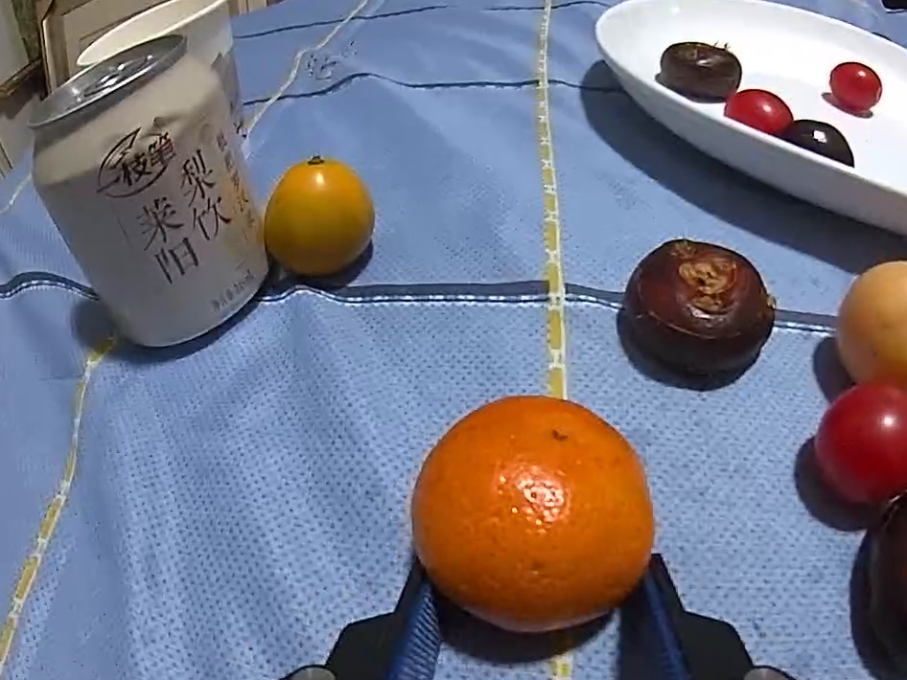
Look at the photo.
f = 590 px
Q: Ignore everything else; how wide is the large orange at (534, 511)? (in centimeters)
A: 4.3
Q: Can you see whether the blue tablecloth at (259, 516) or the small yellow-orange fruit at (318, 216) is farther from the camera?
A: small yellow-orange fruit
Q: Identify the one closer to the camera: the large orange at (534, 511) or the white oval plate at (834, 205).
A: large orange
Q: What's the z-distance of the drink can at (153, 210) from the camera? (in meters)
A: 0.128
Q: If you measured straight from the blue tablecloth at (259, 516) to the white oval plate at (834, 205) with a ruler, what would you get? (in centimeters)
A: 20.9
